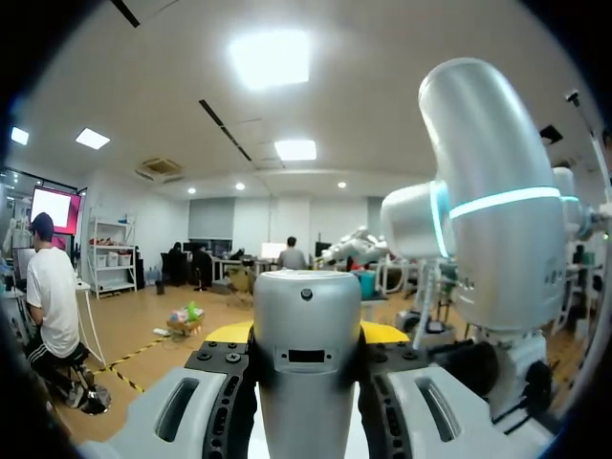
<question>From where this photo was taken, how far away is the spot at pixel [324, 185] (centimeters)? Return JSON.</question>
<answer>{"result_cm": 445}</answer>
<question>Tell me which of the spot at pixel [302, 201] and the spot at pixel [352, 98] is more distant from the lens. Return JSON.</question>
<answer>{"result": "spot at pixel [302, 201]"}</answer>
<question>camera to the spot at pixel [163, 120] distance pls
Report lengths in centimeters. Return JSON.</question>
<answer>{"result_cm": 173}</answer>
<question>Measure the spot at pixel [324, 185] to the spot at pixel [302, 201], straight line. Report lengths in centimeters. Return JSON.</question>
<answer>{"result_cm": 76}</answer>
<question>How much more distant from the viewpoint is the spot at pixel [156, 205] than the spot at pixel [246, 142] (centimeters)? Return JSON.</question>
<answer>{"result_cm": 135}</answer>
